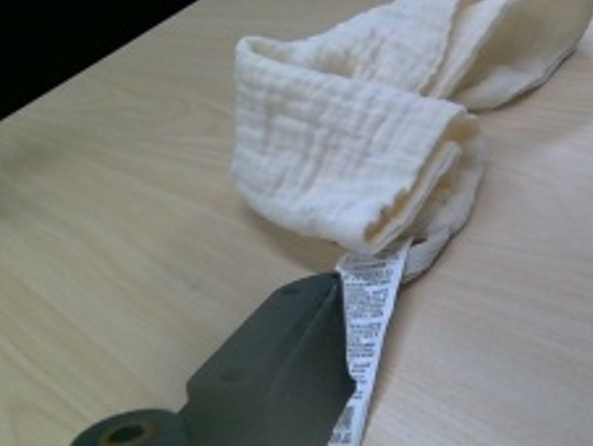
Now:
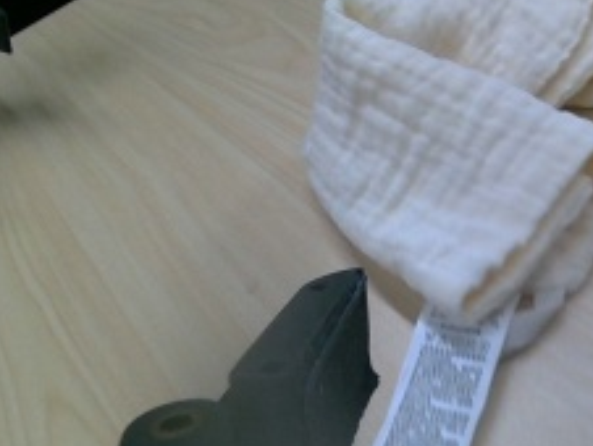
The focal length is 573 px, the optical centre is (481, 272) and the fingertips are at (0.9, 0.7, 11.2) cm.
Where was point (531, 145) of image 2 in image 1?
[406, 122]
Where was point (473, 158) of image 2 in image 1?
[364, 138]
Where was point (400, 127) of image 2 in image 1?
[305, 126]
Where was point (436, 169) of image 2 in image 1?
[337, 152]
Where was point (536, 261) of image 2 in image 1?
[421, 202]
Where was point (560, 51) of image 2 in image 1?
[428, 68]
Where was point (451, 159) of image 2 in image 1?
[347, 142]
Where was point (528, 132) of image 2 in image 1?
[403, 113]
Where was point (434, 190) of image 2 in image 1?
[337, 168]
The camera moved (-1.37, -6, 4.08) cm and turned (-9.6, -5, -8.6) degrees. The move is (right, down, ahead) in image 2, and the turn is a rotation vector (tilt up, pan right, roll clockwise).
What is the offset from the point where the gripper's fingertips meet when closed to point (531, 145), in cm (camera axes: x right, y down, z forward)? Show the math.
Match in image 1: (406, 122)
Lens distortion: small
Without the rotation = (406, 122) rotated by (9.6, 5, 8.6) degrees = (485, 9)
Shift in y = 9 − 145 = -136 px
Pixels from centre = 9 − 272 = -263 px
Depth = (focal length × move down − pixels from centre × move ahead) / shift = (573 × (-6) − (-263) × 4.08) / (-136) = (-3438 − (-1073.04)) / (-136) = -2364.96 / (-136) = 17.4 cm
Right of the camera = (x − centre x) × depth / focal length = (531 − 481) × 17.4 / 573 = 1.5 cm
Down from the camera = (y − centre y) × depth / focal length = (145 − 272) × 17.4 / 573 = -3.9 cm
Offset = (right, down, depth) − fingertips = (1.5, -3.9, 17.4) − (0.9, 0.7, 11.2) = (0.6, -4.6, 6.2) cm
Between the fingers? no
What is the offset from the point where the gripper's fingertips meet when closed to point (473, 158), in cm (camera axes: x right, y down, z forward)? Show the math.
Match in image 1: (364, 138)
Lens distortion: small
Without the rotation = (364, 138) rotated by (9.6, 5, 8.6) degrees = (440, 21)
Shift in y = 21 − 158 = -137 px
Pixels from centre = 21 − 272 = -251 px
Depth = (focal length × move down − pixels from centre × move ahead) / shift = (573 × (-6) − (-251) × 4.08) / (-137) = (-3438 − (-1024.08)) / (-137) = -2413.92 / (-137) = 17.6 cm
Right of the camera = (x − centre x) × depth / focal length = (473 − 481) × 17.6 / 573 = -0.2 cm
Down from the camera = (y − centre y) × depth / focal length = (158 − 272) × 17.6 / 573 = -3.5 cm
Offset = (right, down, depth) − fingertips = (-0.2, -3.5, 17.6) − (0.9, 0.7, 11.2) = (-1.1, -4.2, 6.4) cm
Between the fingers? no
